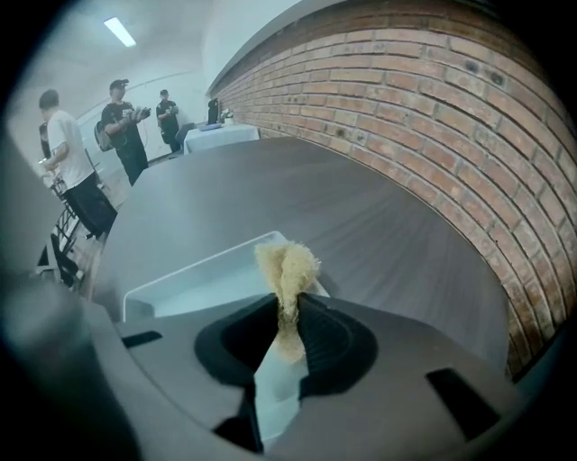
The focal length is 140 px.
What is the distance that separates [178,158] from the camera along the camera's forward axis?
0.443 meters

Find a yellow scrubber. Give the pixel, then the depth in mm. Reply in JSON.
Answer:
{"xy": [286, 263], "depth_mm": 108}

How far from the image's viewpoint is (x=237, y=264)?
15.3cm

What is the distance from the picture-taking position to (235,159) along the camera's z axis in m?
0.407

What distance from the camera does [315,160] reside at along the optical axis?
0.432 m

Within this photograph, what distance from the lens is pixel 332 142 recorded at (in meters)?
0.530

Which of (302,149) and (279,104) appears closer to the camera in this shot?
(302,149)

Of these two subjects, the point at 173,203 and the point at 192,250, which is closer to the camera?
the point at 192,250

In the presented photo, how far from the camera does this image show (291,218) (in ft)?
0.743

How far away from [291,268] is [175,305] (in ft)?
0.476

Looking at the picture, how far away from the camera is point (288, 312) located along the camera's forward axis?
0.322 ft

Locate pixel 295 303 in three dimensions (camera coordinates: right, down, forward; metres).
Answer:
(0.006, 0.060, 0.098)

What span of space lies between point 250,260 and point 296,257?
7.6 centimetres

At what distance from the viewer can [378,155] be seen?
1.287 ft

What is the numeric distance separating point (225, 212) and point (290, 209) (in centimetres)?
11.6

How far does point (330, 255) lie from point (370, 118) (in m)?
0.503

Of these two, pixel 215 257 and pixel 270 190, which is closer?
pixel 215 257

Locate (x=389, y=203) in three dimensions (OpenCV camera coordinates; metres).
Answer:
(0.251, -0.056, 0.284)
